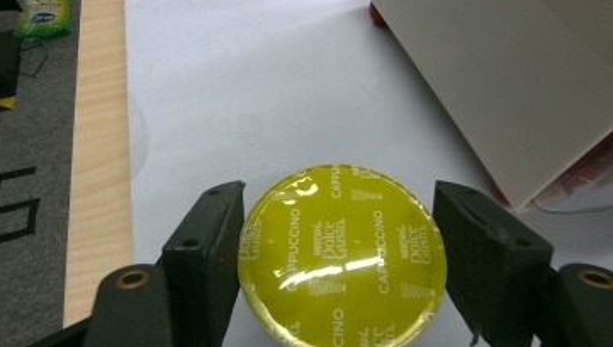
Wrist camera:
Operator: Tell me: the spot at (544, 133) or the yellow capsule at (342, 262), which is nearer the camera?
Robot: The yellow capsule at (342, 262).
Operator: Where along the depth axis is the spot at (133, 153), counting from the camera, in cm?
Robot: Around 17.3 centimeters.
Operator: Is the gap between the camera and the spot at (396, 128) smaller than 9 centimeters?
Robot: No.
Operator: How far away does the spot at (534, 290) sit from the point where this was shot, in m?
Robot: Around 0.069 meters.
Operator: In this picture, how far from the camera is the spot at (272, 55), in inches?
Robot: Around 8.1 inches.
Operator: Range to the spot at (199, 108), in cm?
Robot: Around 18.6 centimeters.
